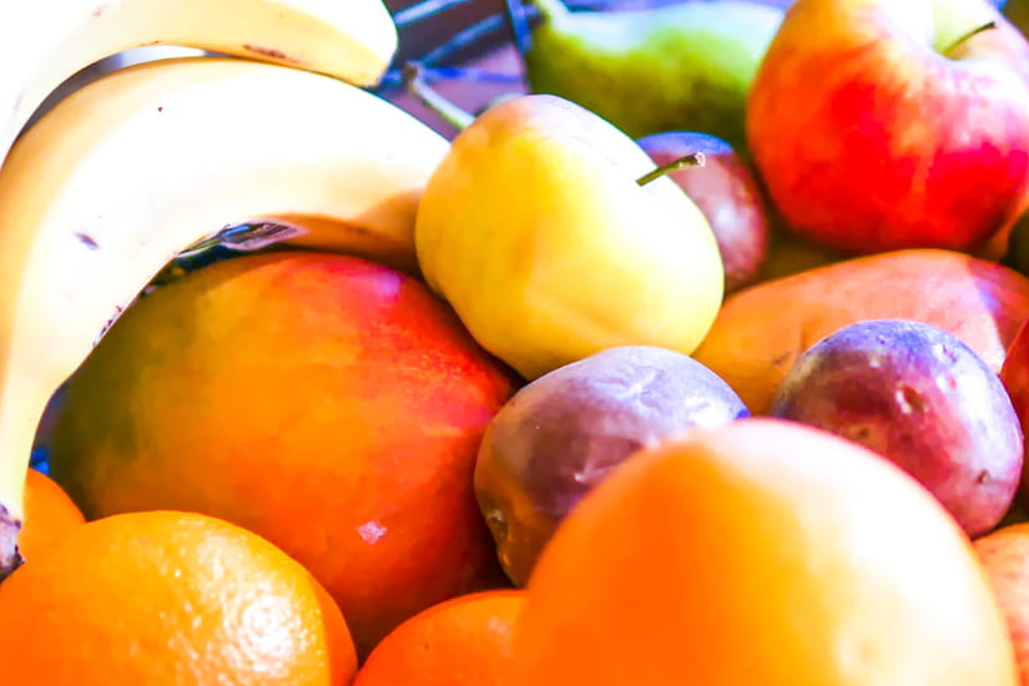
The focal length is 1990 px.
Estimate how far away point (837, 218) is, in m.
0.541
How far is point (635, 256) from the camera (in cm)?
47.0
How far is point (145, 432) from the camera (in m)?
0.481
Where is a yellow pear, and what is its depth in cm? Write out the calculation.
Position in the image: (565, 237)
Edges: (434, 170), (715, 319)
Size in pixels = √((715 − 434)² + (319 − 170)²) = 318 px
True size ≈ 7.6 cm
Distance = focal length × true size ÷ size in pixels = 1990 × 7.6 ÷ 318 = 47.6 cm
